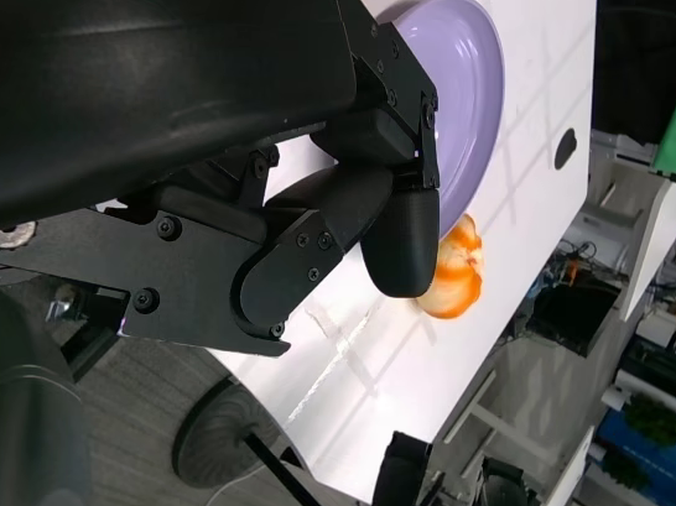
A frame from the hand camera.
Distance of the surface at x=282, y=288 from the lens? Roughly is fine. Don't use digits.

one hundred three millimetres

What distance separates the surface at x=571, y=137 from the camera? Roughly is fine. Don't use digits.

six hundred sixty millimetres

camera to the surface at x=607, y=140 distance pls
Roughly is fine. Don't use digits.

one thousand five millimetres

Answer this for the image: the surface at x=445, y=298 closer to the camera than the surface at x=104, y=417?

yes

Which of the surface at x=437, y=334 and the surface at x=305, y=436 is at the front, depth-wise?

the surface at x=305, y=436

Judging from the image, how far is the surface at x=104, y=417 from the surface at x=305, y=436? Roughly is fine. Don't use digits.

nine hundred twenty-eight millimetres

